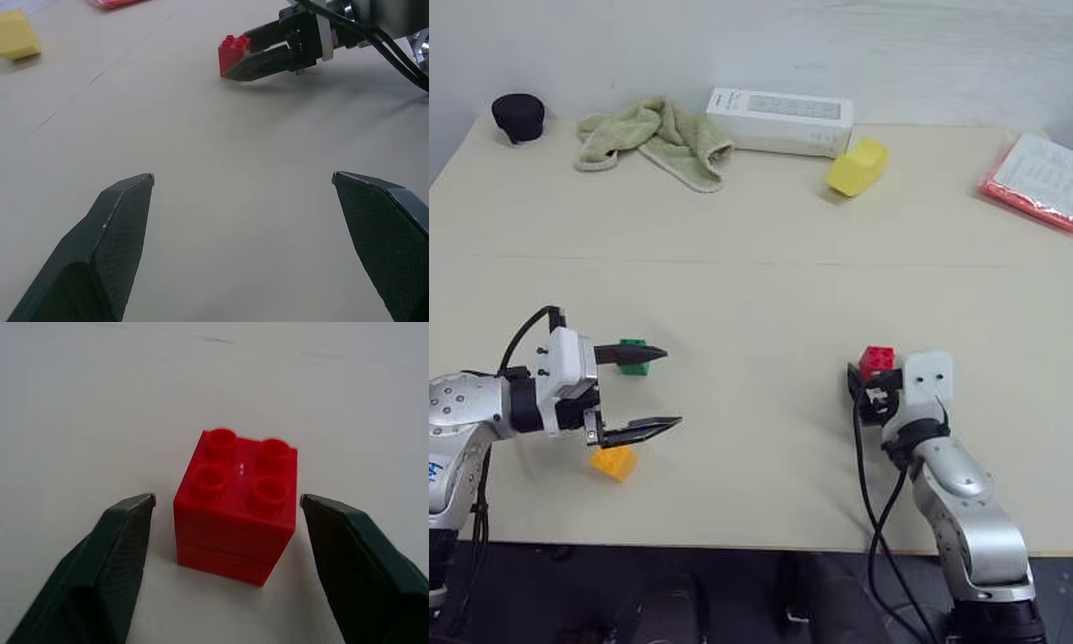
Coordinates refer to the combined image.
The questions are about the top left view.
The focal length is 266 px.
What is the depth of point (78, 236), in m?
0.06
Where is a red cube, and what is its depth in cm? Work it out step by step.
Position in the image: (233, 54)
Endpoints: (219, 63), (245, 35)
Span in the image = sqrt((245 - 219)^2 + (63 - 35)^2) = 38 px
Real span ≈ 3.8 cm
Depth = focal length * real span / span in the image = 266 * 3.8 / 38 = 26.6 cm
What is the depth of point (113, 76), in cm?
32.0
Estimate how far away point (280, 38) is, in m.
0.25
